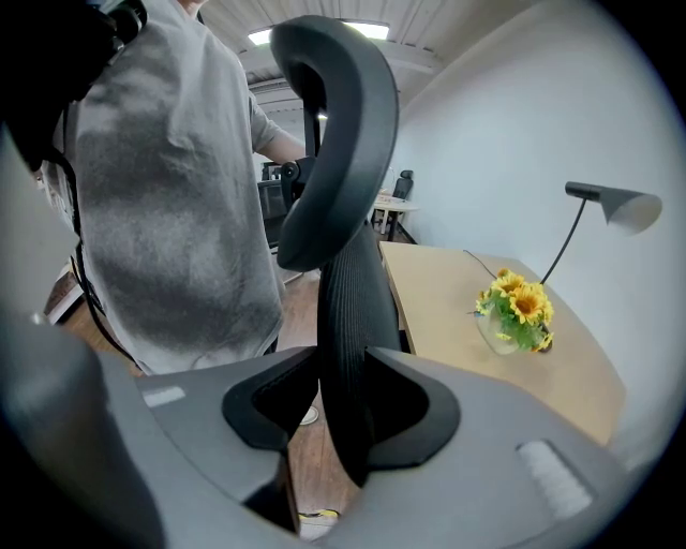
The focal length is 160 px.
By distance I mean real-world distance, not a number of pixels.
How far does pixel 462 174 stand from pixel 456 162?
21.7cm

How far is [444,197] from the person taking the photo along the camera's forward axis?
5.587ft

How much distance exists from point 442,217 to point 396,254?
1600 mm

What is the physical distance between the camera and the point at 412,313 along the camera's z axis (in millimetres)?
393

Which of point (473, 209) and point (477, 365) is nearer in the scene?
point (477, 365)

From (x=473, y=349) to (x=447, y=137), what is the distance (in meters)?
2.384

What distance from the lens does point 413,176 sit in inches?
102.16

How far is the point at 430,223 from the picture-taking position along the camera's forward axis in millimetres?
2050

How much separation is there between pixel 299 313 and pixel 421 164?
2.834m

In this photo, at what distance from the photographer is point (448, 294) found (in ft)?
1.502

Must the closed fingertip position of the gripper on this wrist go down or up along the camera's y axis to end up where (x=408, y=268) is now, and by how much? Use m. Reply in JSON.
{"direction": "up", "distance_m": 0.058}

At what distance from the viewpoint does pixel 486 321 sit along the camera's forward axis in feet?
1.093

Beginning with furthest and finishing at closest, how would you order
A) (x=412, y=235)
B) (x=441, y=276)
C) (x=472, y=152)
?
(x=412, y=235) > (x=472, y=152) > (x=441, y=276)

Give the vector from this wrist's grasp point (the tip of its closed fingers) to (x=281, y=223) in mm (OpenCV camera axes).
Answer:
(-550, -473, 1268)

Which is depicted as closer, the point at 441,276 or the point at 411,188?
the point at 441,276

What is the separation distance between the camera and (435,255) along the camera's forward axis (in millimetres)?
670

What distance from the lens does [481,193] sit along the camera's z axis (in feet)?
3.590

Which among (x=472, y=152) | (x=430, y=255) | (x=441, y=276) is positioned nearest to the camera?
(x=441, y=276)

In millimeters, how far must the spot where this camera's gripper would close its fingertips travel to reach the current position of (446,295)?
479

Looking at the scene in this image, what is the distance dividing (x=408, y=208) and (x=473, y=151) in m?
0.896

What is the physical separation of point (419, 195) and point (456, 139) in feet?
3.582

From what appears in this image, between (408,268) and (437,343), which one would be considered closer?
(437,343)

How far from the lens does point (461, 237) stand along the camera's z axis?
1.413 metres

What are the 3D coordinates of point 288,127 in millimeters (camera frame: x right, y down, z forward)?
(-1514, -3997, 3509)

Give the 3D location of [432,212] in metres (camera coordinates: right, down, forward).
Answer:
(1.228, -0.787, 1.987)

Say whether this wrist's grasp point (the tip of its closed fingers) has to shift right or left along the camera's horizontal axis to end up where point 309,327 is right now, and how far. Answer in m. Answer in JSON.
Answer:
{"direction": "left", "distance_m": 0.255}

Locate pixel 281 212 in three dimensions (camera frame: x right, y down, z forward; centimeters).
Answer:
(-52.8, -49.0, 129.1)
